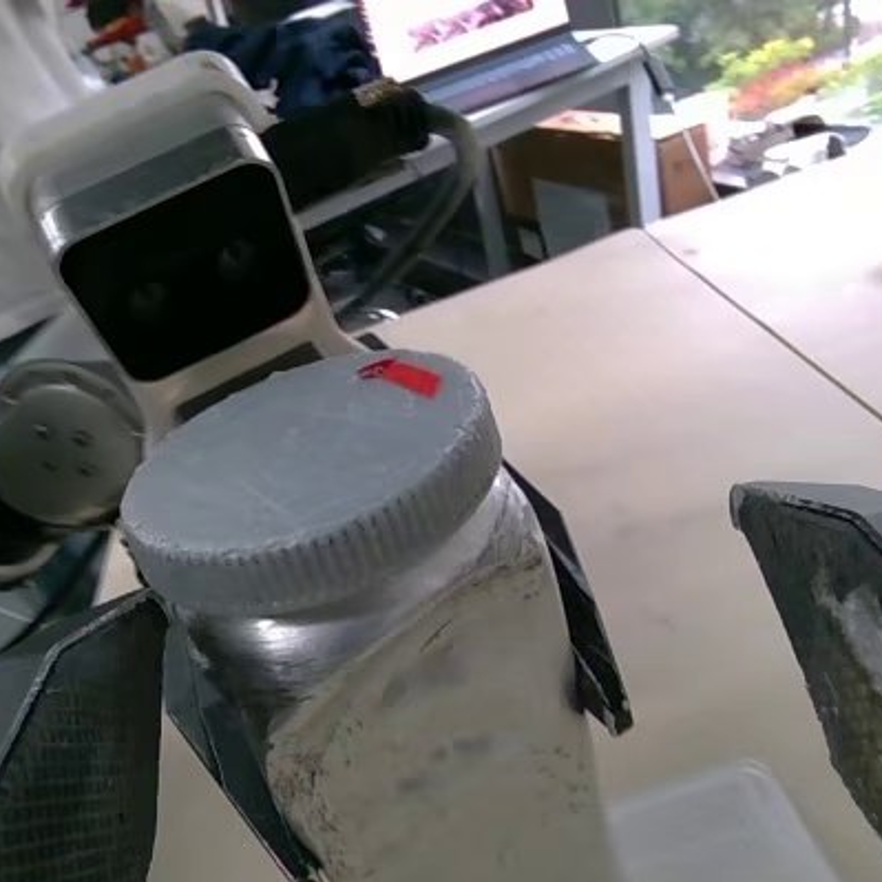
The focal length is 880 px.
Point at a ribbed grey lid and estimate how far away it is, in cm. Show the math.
Location: (326, 476)
Edge pixels: (143, 569), (485, 398)
Size in pixels = √((485 − 143)² + (569 − 398)²) = 382 px
Real size ≈ 4.1 cm
Depth = focal length × real size ÷ size in pixels = 880 × 4.1 ÷ 382 = 9.4 cm
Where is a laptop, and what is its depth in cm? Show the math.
Location: (474, 54)
Edge pixels: (376, 56), (591, 56)
Size in pixels = 591 − 376 = 215 px
Real size ≈ 31.6 cm
Depth = focal length × real size ÷ size in pixels = 880 × 31.6 ÷ 215 = 129.3 cm
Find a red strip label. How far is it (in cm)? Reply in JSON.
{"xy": [414, 376], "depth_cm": 10.7}
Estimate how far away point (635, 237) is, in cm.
66.2
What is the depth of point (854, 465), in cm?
38.3
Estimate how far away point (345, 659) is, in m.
0.091
